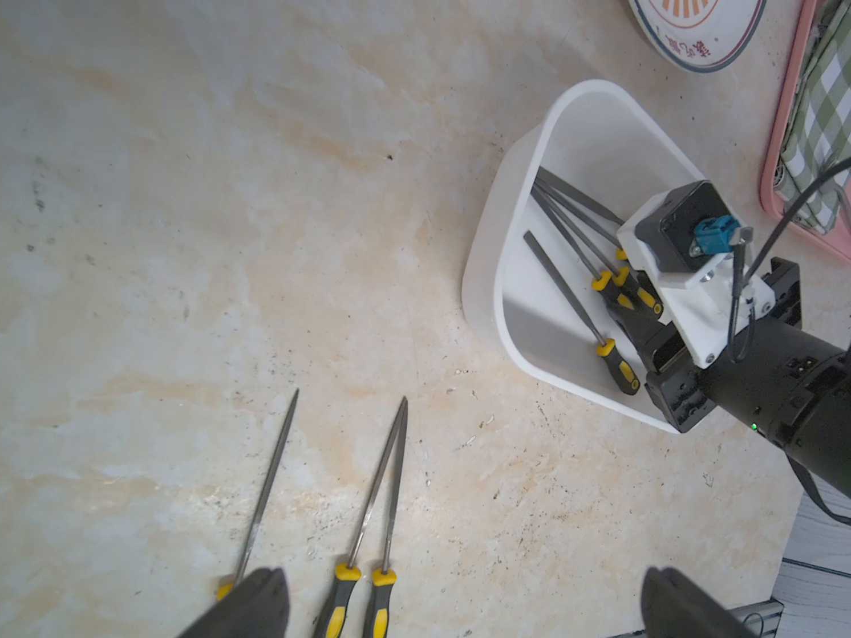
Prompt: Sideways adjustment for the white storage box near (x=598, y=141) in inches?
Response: right: 3.9

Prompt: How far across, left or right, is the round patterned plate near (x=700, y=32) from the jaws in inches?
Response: right: 8.1

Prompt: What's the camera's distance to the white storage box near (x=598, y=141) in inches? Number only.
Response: 10.1

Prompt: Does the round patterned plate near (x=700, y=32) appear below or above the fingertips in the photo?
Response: above

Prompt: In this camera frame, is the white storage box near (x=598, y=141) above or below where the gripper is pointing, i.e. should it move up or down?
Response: up

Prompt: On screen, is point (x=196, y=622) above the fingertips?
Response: no

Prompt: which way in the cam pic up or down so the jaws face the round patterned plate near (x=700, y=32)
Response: up

